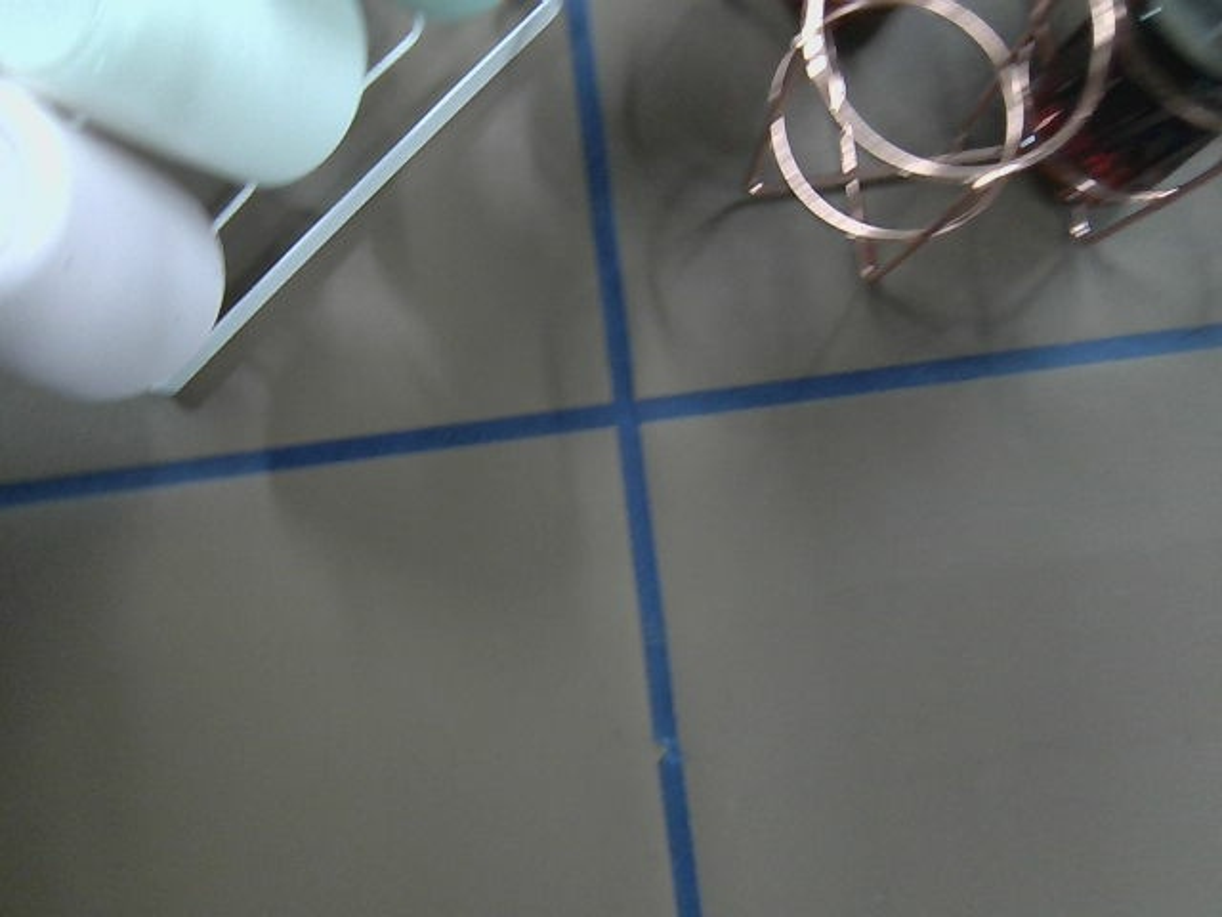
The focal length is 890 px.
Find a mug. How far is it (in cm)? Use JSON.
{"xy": [111, 262], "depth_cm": 23.2}
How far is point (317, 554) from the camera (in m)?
0.362
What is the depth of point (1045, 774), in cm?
35.6
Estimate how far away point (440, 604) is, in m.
0.361
